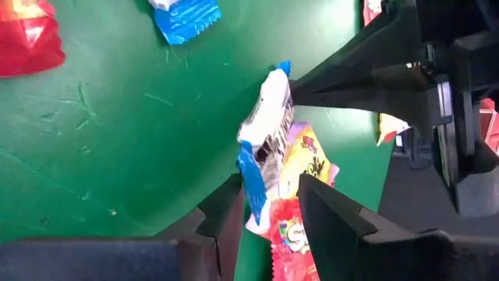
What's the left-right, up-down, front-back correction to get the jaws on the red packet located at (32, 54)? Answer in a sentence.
Relative to the jaws and in their own frame, the red packet located at (32, 54) is 6.1 cm left, 5.5 cm up and 3.5 cm back.
